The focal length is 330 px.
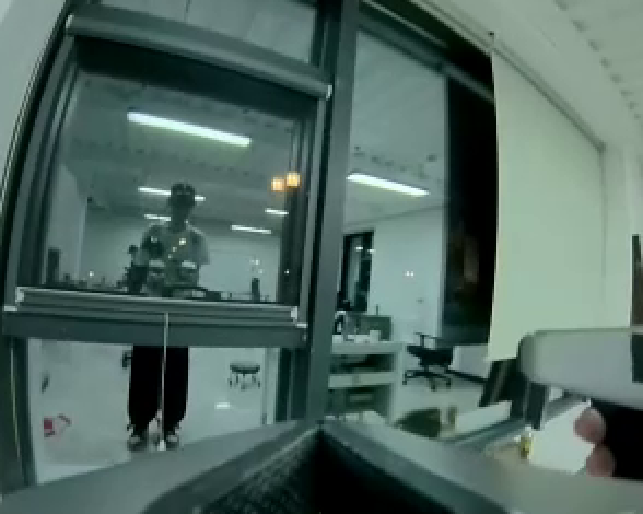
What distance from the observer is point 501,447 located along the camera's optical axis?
115.8 cm

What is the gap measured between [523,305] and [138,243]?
1.528 metres

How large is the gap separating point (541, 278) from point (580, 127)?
136.0cm

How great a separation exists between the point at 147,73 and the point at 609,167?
3040mm

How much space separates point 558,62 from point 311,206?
178.2 centimetres

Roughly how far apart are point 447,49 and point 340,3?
63.9 centimetres

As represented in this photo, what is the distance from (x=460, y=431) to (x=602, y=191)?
81.94 inches

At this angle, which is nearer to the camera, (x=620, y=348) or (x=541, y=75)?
(x=620, y=348)

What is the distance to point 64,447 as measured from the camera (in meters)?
0.771

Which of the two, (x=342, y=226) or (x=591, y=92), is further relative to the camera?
(x=591, y=92)

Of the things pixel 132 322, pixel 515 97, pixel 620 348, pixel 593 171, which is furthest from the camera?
pixel 593 171

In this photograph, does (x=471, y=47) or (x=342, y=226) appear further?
(x=471, y=47)

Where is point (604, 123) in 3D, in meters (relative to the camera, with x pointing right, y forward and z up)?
(2.136, 1.951, 1.020)

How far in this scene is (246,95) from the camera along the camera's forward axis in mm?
920

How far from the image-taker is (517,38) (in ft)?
4.395

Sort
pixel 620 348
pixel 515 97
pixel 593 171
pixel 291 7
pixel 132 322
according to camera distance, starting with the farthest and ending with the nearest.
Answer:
pixel 593 171
pixel 515 97
pixel 291 7
pixel 132 322
pixel 620 348

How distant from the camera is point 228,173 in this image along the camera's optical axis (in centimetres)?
88.2

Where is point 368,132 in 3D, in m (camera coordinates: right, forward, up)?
(0.180, 1.219, 0.481)

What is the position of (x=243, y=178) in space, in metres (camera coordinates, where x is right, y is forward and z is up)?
(-0.218, 0.900, 0.222)

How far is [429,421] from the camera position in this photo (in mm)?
1532

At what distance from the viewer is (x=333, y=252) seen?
941 millimetres

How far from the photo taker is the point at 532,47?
139.3cm

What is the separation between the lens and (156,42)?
714mm
